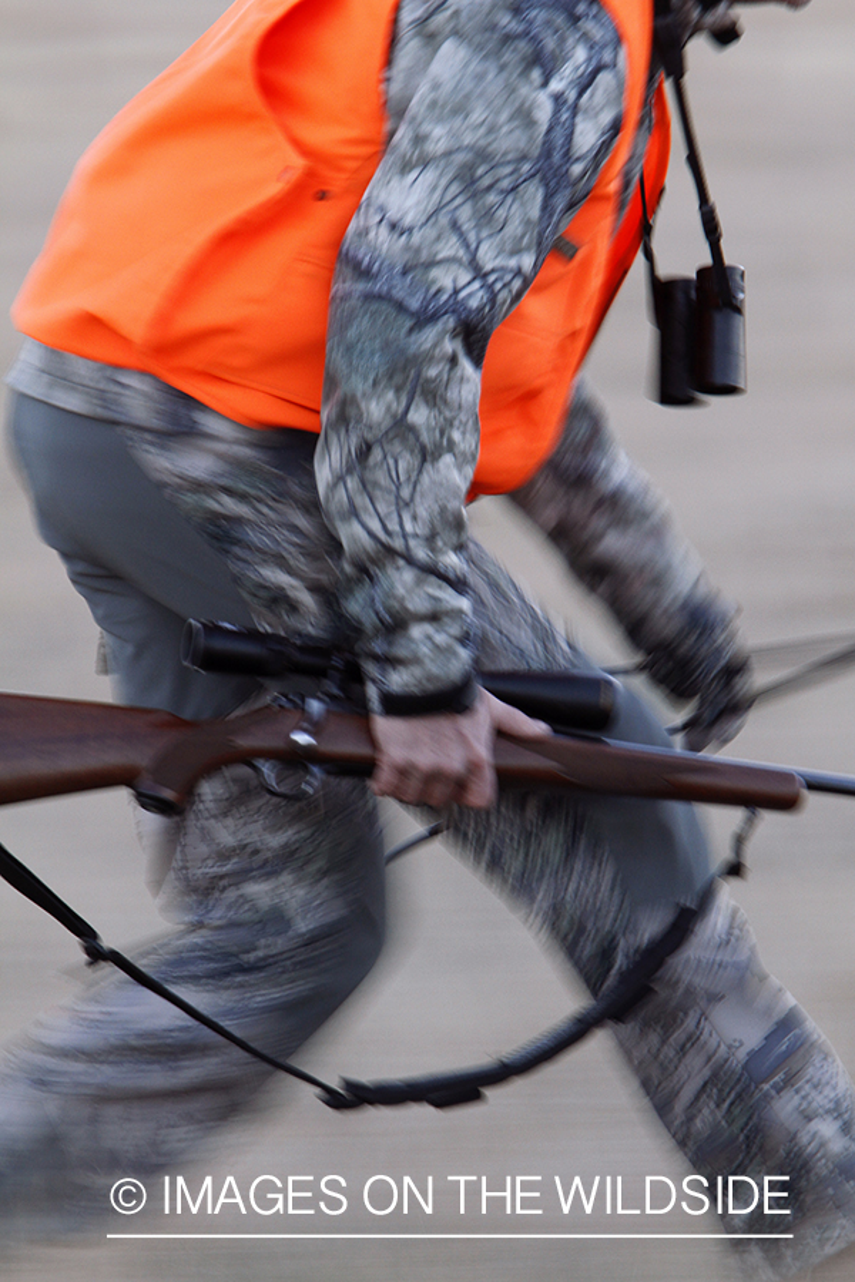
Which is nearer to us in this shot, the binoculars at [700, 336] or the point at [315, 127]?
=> Going with the point at [315, 127].
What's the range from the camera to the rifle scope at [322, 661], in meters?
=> The depth is 1.73 m.
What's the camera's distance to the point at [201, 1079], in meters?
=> Looks like 1.88 m.
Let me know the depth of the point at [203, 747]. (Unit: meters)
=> It's roughly 1.74 m from the lens.
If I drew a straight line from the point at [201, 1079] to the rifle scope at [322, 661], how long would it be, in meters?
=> Around 0.36 m.
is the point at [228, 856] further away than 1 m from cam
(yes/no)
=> yes
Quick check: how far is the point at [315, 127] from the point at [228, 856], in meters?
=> Estimated: 0.56 m.
